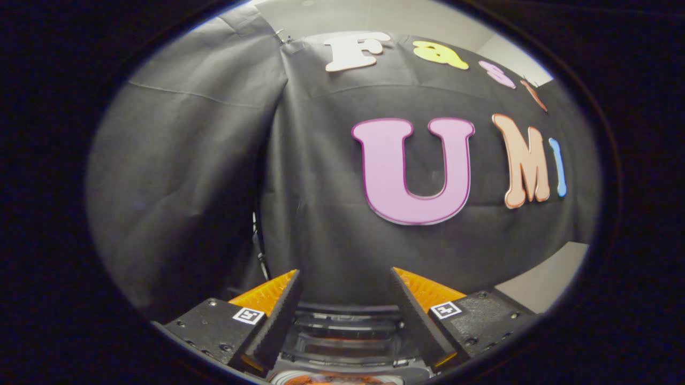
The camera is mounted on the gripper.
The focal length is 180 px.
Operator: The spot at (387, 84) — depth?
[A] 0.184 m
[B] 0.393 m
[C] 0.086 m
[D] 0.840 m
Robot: B
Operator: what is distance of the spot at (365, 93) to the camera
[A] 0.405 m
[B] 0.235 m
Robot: A
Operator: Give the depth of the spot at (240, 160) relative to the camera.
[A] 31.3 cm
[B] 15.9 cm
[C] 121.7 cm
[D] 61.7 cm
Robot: A
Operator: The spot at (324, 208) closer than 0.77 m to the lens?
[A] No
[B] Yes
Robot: B
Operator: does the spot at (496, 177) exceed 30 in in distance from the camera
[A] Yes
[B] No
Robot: B
